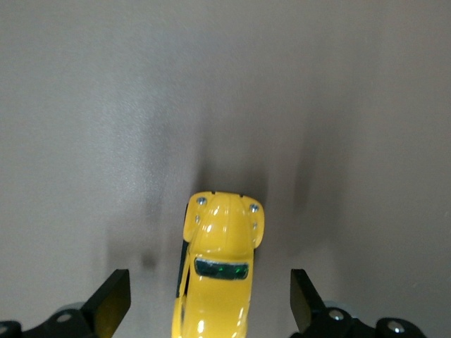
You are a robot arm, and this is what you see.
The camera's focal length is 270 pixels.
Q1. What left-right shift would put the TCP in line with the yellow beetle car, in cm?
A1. 0.9 to the right

